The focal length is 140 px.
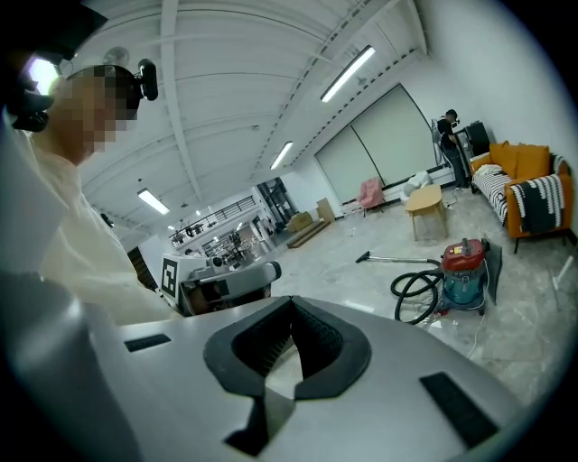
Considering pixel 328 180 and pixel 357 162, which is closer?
pixel 357 162

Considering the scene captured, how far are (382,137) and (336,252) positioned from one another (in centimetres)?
317.6

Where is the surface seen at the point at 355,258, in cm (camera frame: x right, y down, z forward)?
(103.4, 42.3, 199.1)

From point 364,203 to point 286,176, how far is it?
4.015 meters

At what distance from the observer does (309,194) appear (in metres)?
5.729

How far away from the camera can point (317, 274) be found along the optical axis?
218.6 centimetres

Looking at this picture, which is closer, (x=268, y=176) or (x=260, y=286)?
(x=260, y=286)

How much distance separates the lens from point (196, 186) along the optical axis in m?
2.619

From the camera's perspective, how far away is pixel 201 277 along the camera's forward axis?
6.98 inches

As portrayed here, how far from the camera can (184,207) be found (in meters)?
3.268

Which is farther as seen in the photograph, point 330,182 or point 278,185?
point 278,185

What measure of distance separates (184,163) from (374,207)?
15.573 ft

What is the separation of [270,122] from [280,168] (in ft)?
9.042

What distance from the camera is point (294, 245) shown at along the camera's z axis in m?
4.545

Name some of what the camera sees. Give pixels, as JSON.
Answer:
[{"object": "vacuum cleaner", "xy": [465, 270]}]

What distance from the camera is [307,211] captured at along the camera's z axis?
622.4 cm

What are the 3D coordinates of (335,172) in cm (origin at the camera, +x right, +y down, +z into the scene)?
(159.8, -202.7, 436.4)

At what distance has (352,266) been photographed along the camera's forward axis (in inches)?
72.07
